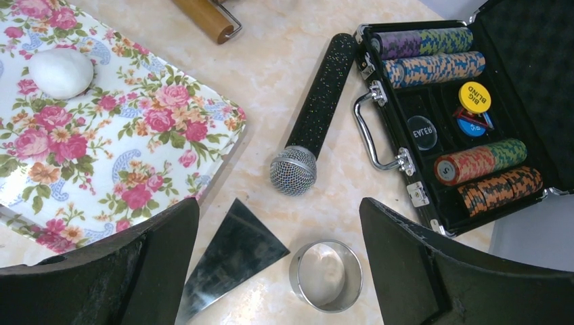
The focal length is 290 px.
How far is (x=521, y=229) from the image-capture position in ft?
1.434

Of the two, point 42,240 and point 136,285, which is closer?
point 136,285

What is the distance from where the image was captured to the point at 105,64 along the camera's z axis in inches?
12.62

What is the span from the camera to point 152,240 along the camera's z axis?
0.096 m

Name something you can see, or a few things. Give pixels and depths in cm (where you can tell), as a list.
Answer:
- metal ring cutter (292, 271)
- black microphone (318, 115): 34.2 cm
- scraper blade (230, 254): 29.9 cm

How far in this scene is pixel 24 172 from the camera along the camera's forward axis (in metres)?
0.270

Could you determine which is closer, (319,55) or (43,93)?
(43,93)

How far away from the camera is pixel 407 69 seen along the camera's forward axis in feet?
1.265

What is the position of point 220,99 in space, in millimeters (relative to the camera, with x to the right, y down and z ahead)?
(-76, -75, 334)

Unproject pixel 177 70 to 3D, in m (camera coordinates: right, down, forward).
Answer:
(-0.123, -0.106, 0.328)

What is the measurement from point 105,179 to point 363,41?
35.0 cm

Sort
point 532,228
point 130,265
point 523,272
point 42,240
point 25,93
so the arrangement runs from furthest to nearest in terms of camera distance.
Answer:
point 532,228 > point 25,93 > point 42,240 > point 130,265 > point 523,272

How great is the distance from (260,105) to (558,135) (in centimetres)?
40.5

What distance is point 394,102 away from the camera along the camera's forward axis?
0.374 metres

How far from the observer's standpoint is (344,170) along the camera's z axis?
367 mm

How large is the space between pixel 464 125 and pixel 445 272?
0.429 meters

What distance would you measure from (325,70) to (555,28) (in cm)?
30.6

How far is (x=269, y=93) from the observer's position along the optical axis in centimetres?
37.0
